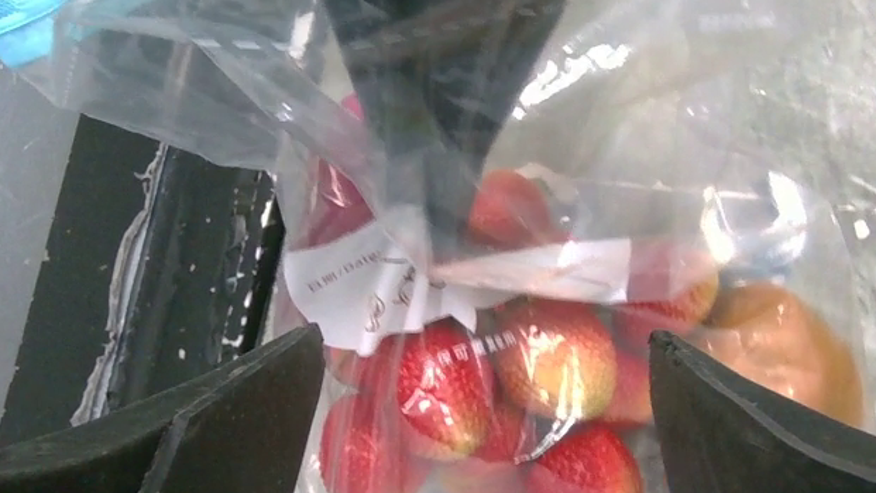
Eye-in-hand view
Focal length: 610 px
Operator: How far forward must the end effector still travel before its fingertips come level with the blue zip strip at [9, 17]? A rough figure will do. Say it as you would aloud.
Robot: six centimetres
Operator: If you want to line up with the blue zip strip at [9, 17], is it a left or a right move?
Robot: left
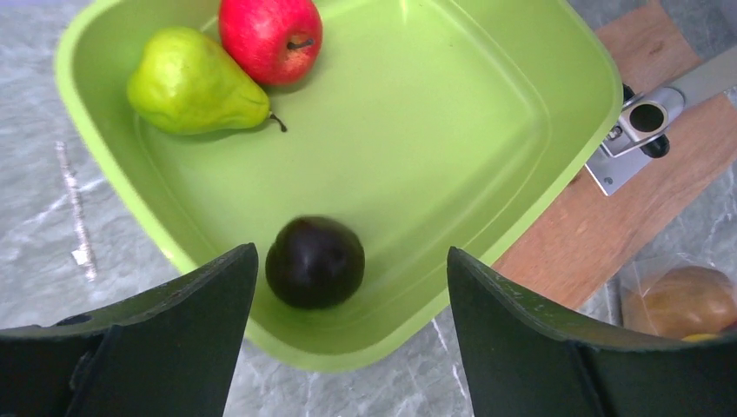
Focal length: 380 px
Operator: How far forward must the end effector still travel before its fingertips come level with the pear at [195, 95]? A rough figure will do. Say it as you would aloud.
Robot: thirteen centimetres
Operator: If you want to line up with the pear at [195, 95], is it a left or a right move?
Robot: left
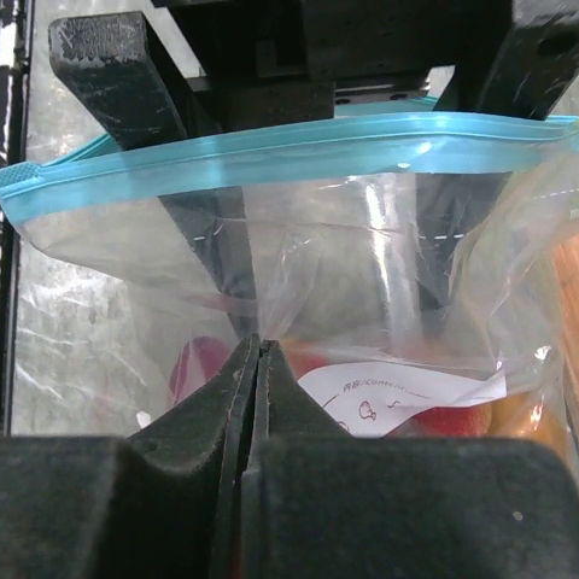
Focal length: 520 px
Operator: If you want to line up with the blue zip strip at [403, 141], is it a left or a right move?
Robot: right
